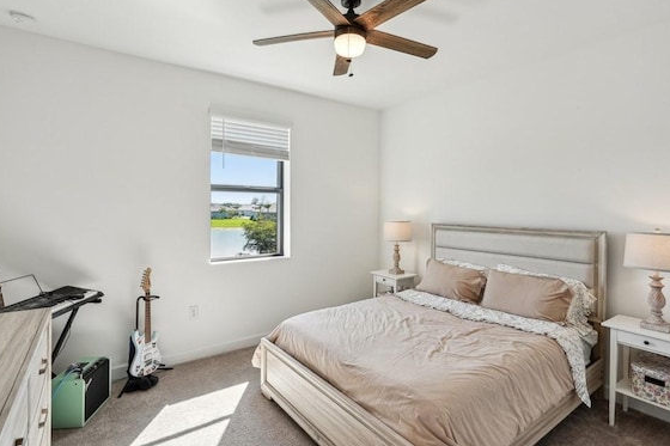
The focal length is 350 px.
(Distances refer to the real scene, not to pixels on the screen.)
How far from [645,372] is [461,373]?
146 cm

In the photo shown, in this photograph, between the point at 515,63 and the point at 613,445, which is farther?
the point at 515,63

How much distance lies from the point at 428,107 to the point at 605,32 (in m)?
1.68

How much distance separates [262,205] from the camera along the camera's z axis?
150 inches

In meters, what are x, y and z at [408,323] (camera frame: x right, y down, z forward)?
(0.53, 0.73, 2.57)

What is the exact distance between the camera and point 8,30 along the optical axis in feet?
7.82

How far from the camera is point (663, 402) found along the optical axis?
226 cm

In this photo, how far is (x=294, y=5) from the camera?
84.3 inches

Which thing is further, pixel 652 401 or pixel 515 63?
pixel 515 63

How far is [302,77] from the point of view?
3.33 m

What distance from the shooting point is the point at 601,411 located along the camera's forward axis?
8.34ft

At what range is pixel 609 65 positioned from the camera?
2.65 meters

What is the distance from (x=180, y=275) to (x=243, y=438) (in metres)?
1.54

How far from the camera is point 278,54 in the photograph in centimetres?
282

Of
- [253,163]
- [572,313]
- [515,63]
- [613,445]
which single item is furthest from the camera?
[253,163]

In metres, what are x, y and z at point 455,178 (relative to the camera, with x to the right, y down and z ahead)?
(1.28, -0.48, 3.75)

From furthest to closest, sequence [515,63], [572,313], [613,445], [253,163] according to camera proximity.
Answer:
[253,163], [515,63], [572,313], [613,445]

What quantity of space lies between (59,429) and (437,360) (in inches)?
93.9

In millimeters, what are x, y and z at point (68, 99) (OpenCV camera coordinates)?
(-2046, -948, 2608)

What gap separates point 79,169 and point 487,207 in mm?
3594

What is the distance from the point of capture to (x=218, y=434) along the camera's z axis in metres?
2.22

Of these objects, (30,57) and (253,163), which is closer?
(30,57)

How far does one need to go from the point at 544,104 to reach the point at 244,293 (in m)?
3.28
